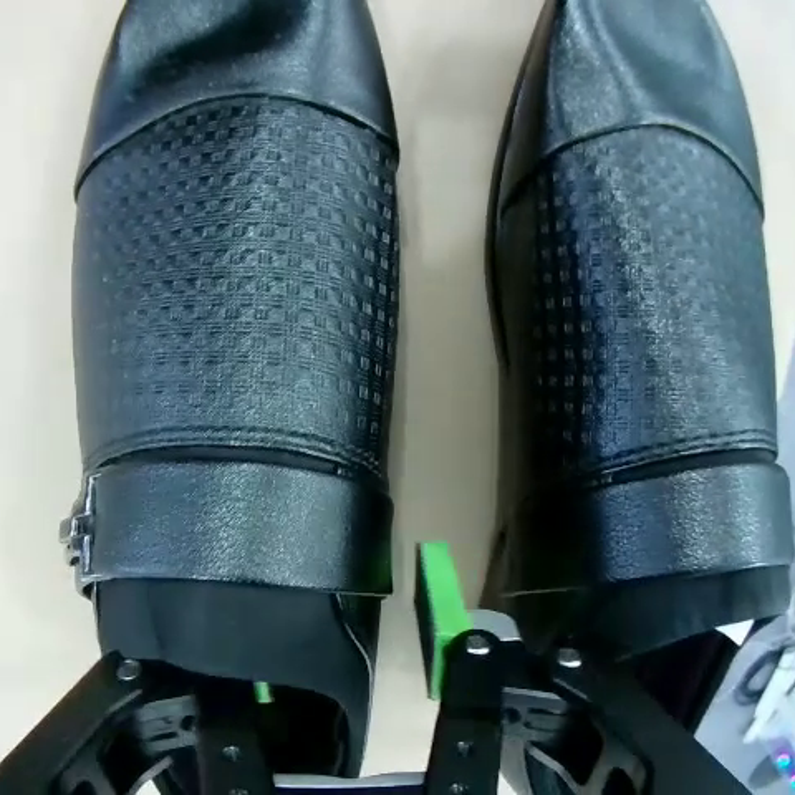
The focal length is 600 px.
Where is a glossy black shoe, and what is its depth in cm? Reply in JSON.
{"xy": [236, 277], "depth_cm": 11.5}
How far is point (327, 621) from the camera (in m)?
0.103
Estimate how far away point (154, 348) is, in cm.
11.6
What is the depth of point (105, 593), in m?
0.103
